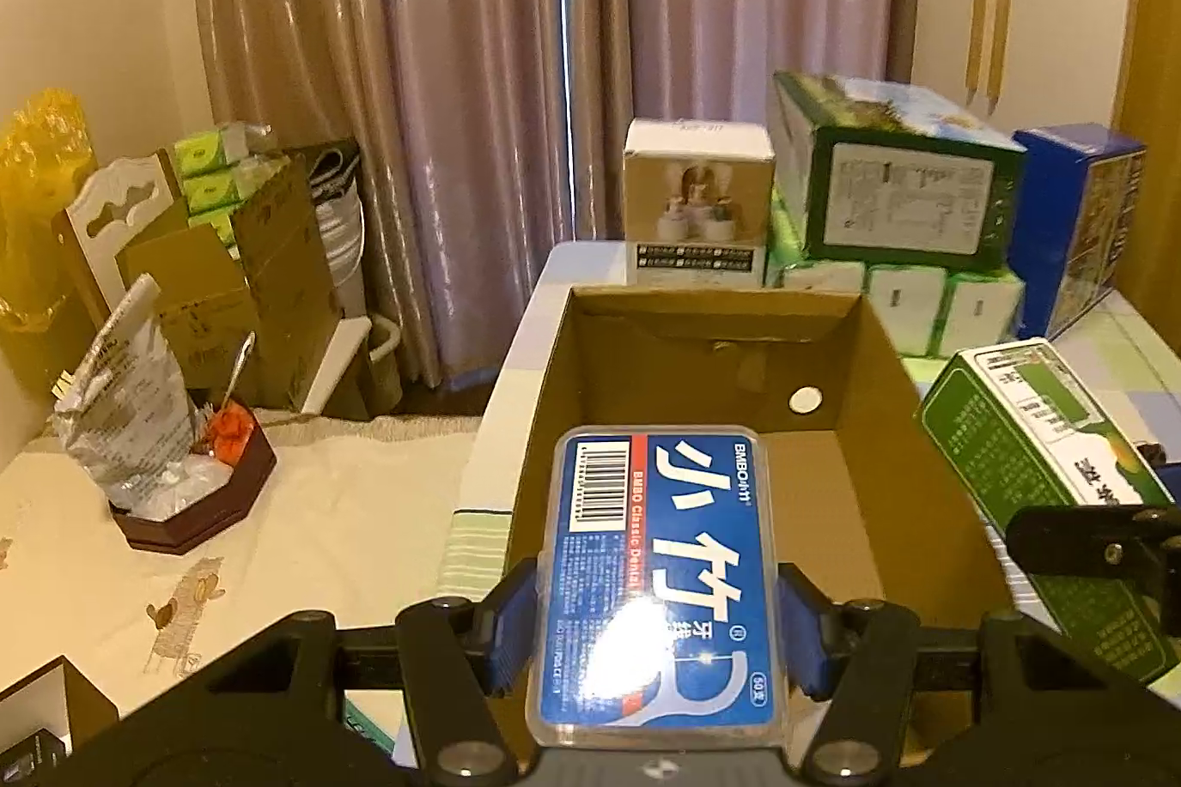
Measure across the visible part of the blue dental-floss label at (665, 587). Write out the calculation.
Physical size ≈ 4.8 cm
Endpoints: (547, 587), (768, 587)
Apparent size = 768 − 547 = 221 px
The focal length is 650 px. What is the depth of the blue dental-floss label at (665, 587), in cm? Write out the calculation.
Distance = focal length × physical size / apparent size = 650 × 4.8 / 221 = 14.1 cm
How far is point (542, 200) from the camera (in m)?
1.58
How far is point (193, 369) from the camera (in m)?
0.91
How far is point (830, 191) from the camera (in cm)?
51.2
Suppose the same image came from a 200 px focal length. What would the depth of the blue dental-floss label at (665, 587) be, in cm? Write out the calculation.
Distance = focal length × physical size / apparent size = 200 × 4.8 / 221 = 4.3 cm
